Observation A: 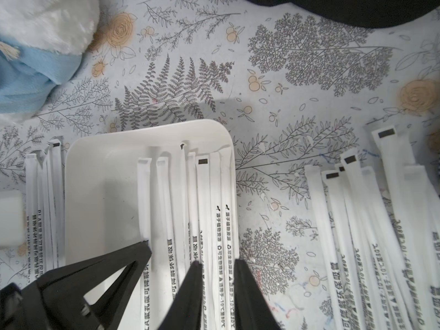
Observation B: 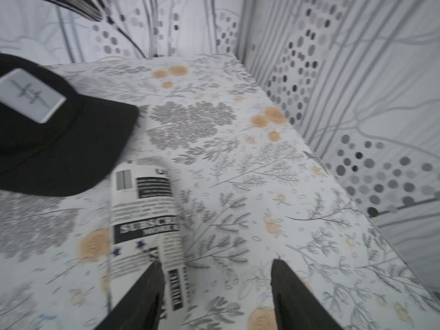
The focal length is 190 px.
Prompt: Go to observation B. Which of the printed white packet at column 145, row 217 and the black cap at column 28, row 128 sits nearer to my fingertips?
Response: printed white packet

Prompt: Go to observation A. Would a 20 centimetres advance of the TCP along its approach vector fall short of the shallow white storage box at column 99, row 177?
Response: no

